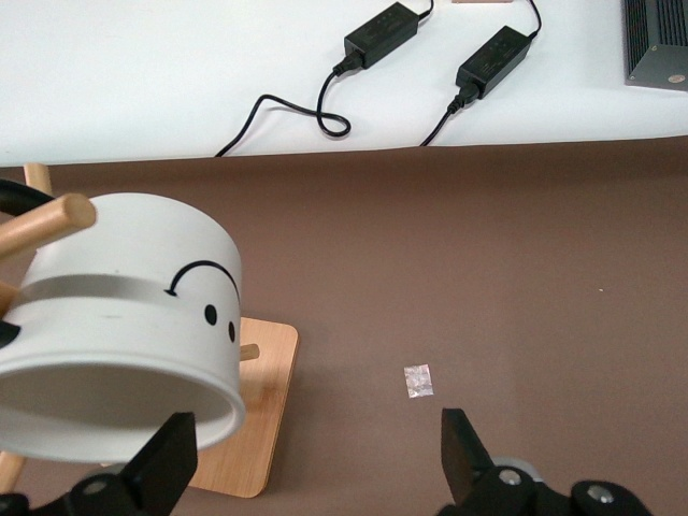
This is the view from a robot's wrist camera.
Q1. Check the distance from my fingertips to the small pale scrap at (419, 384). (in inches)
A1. The fingertips are 10.3 inches from the small pale scrap at (419, 384).

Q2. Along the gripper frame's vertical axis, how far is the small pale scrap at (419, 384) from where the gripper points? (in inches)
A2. In the gripper's frame, the vertical correction needed to align with the small pale scrap at (419, 384) is 3.1 inches down.

